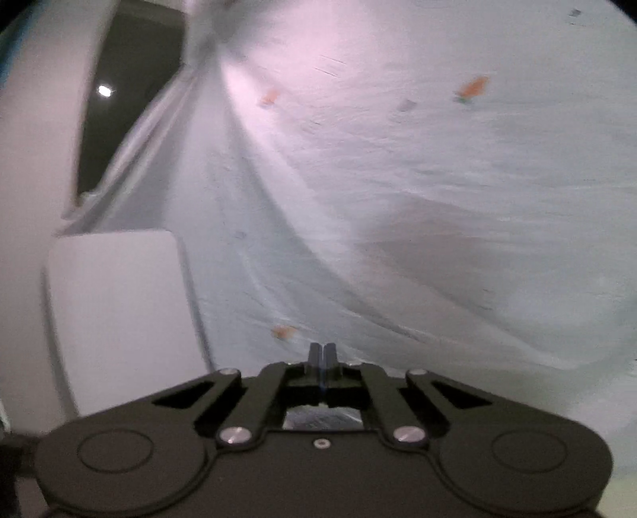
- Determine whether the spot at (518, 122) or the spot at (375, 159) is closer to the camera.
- the spot at (518, 122)
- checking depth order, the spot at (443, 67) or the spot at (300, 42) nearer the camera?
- the spot at (443, 67)
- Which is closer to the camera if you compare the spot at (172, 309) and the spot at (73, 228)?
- the spot at (73, 228)
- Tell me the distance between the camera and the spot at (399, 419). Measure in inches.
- 2.4 inches
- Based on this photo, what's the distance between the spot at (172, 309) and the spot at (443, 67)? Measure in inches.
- 31.1 inches
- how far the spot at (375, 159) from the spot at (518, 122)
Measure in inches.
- 9.9 inches
